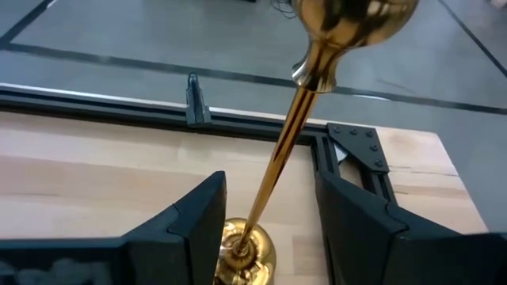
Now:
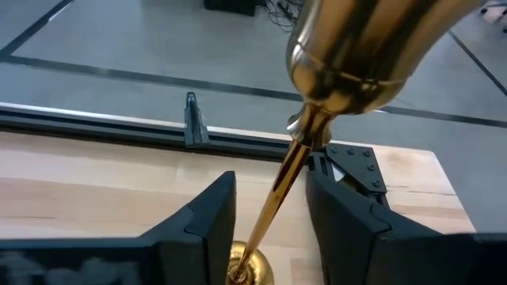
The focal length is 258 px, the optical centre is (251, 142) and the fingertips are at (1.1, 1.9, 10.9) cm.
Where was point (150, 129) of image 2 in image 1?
[151, 109]
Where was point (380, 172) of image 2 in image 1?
[383, 153]
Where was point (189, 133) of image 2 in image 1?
[191, 113]
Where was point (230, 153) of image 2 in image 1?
[232, 133]
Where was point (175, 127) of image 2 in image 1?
[176, 107]
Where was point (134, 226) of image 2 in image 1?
[137, 205]
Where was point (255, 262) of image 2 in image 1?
[258, 239]
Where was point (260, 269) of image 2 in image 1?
[262, 246]
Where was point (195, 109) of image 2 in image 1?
[197, 89]
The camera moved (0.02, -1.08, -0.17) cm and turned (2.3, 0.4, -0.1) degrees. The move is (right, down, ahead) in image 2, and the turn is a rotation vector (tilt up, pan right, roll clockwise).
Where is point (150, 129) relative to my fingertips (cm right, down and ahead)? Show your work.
In image 1: (151, 109)
Lens distortion: small
Corrected for the turn = (151, 109) rotated by (-2.3, -0.4, 0.1) degrees = (149, 119)
Parallax in y = 119 - 129 = -10 px
Pixels from centre = 119 - 142 = -23 px
Depth = (focal length * move down - pixels from centre * move ahead) / parallax = (258 * (-1.08) - (-23) * (-0.17)) / (-10) = (-278.64 - 3.91) / (-10) = -282.55 / (-10) = 28.3 cm
Right of the camera = (x - centre x) * depth / focal length = (150 - 251) * 28.3 / 258 = -11.1 cm
Down from the camera = (y - centre y) * depth / focal length = (129 - 142) * 28.3 / 258 = -1.4 cm
From the fingertips = (right, down, depth) - fingertips = (-11.1, -1.4, 28.3) - (1.1, 1.9, 10.9) = (-12.2, -3.3, 17.4) cm
Between the fingers? no
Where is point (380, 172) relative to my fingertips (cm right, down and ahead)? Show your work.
In image 1: (383, 153)
Lens distortion: small
Corrected for the turn = (383, 153) rotated by (-2.3, -0.4, 0.1) degrees = (381, 164)
Parallax in y = 164 - 172 = -8 px, too small to triangulate
Estimated depth ~ 29.5 cm
Right of the camera ~ 14.8 cm
Down from the camera ~ 3.6 cm
From the fingertips = (right, down, depth) - fingertips = (14.8, 3.6, 29.5) - (1.1, 1.9, 10.9) = (13.7, 1.7, 18.6) cm
Between the fingers? no
